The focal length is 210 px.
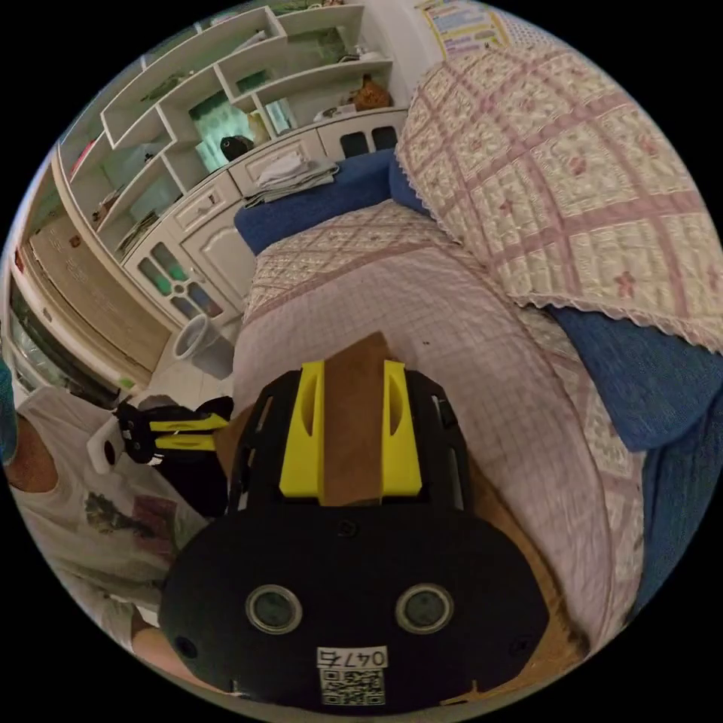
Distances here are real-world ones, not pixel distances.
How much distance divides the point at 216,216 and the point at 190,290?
621 millimetres

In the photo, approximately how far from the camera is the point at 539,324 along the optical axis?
0.967 feet

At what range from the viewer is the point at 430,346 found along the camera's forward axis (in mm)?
333

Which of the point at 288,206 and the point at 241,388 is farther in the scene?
the point at 288,206

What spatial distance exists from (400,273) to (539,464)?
443 mm

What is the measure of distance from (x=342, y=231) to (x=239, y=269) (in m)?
0.954

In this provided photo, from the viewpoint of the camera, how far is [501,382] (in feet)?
0.890

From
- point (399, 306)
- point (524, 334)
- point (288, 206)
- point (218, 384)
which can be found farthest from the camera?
point (218, 384)

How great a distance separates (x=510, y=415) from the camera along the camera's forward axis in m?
0.245

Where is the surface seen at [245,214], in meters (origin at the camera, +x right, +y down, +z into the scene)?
(-0.489, -0.633, 0.657)

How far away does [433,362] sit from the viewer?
1.041 ft

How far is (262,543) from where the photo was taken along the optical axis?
0.039 meters

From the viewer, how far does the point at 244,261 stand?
1171 millimetres

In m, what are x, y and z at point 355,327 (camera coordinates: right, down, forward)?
(-0.017, -0.075, 0.394)

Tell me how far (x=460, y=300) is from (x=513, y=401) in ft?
0.679

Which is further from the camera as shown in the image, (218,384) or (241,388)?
(218,384)

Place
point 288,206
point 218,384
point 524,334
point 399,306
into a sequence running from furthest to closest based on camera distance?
point 218,384, point 288,206, point 399,306, point 524,334

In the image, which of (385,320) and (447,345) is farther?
(385,320)

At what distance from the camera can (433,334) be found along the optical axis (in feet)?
1.127

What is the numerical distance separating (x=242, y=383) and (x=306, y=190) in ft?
2.515

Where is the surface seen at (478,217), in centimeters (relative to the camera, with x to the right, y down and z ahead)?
(22.5, -29.5, 31.7)

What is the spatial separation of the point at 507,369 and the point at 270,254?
35.24 inches

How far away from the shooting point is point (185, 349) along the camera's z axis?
1.192 metres
